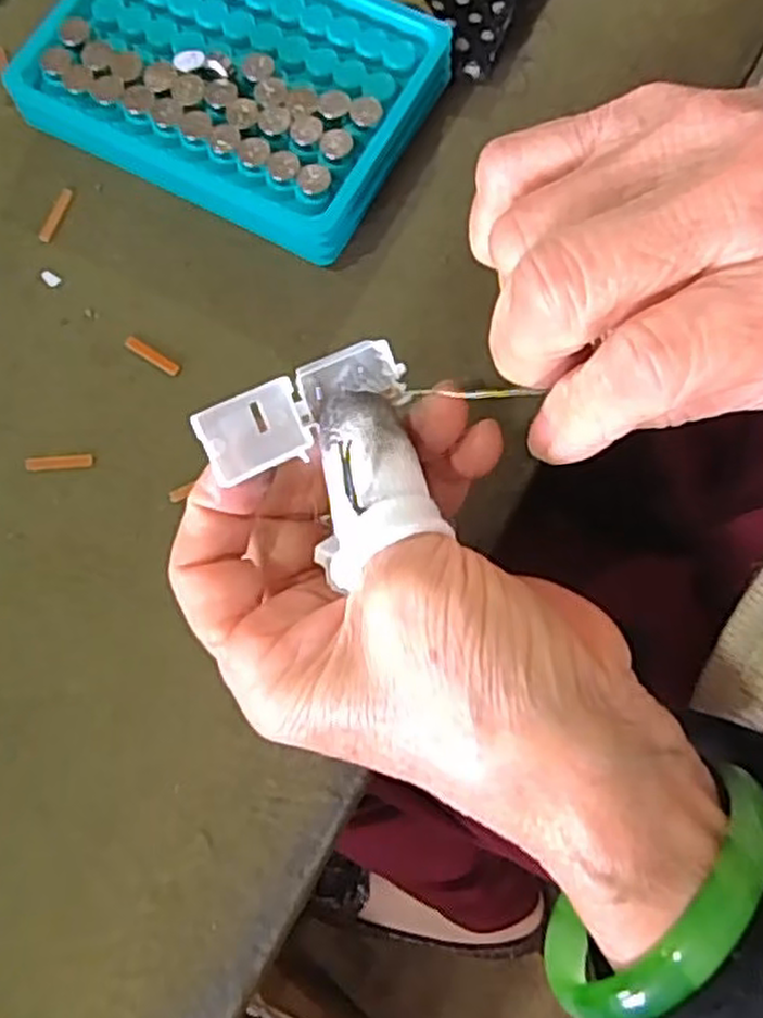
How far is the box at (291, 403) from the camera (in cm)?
21.1
